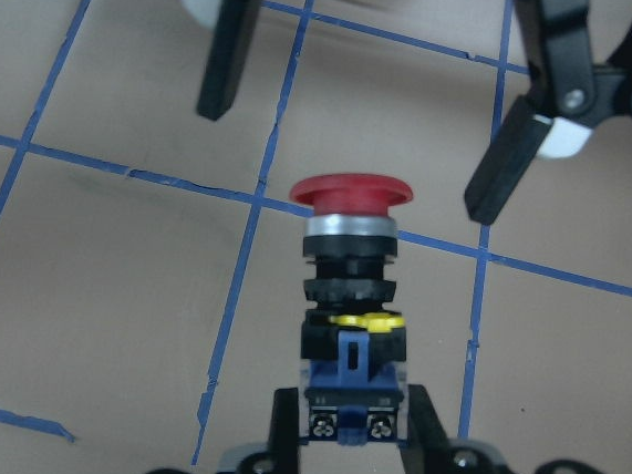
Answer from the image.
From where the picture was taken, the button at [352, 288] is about 14.8cm away.
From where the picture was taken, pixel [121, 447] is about 44.0cm away.
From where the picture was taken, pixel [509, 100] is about 56.1cm away.
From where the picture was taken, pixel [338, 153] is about 52.4cm away.
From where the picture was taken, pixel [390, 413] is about 13.9cm away.
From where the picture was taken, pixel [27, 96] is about 50.1cm away.
